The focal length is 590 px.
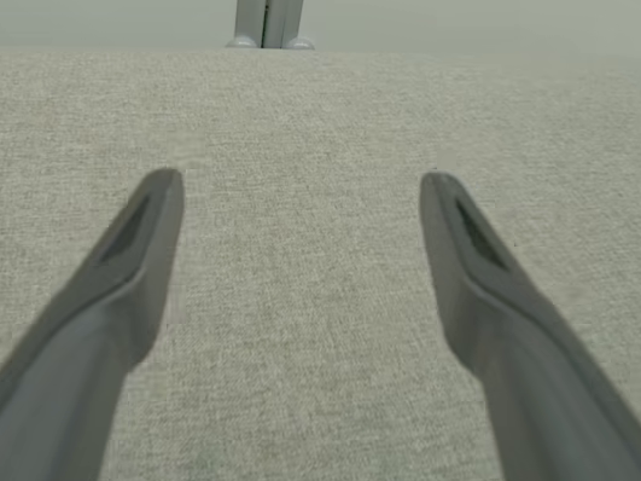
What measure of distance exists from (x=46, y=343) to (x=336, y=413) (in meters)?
0.12

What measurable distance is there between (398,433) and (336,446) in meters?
0.02

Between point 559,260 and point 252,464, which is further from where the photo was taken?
point 559,260

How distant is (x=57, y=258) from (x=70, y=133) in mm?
76

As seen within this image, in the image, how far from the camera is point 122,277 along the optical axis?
0.08 meters

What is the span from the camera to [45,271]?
0.19m

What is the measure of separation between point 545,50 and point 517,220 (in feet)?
2.03

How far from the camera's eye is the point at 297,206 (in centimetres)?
23.1

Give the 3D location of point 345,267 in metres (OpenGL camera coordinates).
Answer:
(0.009, -0.009, -0.211)

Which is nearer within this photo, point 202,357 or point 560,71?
point 202,357

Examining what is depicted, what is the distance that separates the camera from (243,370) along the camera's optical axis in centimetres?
17.6

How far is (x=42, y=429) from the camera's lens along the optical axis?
0.06 metres

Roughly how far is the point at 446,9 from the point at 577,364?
0.69 metres

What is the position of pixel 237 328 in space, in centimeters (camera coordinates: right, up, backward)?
(-2.6, -2.6, -18.5)

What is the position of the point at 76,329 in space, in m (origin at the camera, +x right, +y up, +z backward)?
(-0.029, -0.011, -0.070)

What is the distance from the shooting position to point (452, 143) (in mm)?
286

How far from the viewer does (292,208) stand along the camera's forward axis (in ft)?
0.75

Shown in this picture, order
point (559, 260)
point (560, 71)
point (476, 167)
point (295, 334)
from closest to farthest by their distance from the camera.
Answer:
point (295, 334)
point (559, 260)
point (476, 167)
point (560, 71)

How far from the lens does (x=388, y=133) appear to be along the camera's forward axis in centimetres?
28.4

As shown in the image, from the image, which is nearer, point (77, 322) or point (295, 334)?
point (77, 322)

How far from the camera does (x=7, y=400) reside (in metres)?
0.06

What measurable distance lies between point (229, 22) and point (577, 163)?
0.45 metres

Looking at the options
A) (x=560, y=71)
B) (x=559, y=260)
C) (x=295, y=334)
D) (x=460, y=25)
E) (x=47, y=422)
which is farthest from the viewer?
(x=460, y=25)
